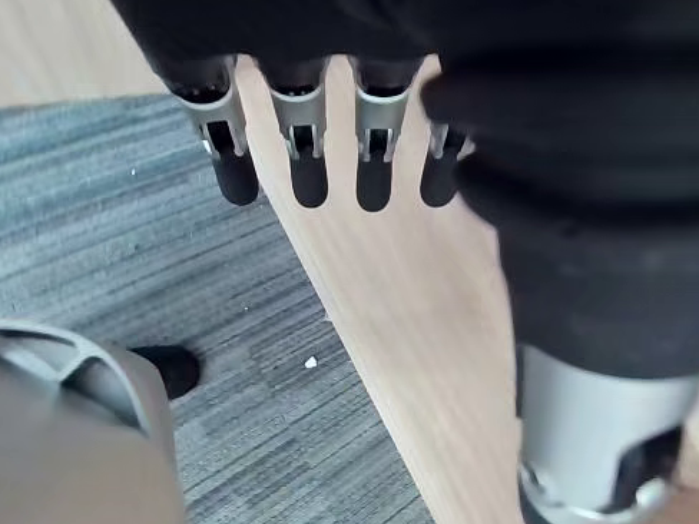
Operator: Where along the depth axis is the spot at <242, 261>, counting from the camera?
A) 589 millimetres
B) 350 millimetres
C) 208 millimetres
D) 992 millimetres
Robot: A) 589 millimetres
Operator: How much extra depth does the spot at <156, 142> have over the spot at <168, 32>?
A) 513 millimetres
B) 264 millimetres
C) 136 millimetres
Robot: A) 513 millimetres
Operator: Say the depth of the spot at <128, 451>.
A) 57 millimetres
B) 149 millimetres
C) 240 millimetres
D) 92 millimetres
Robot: B) 149 millimetres
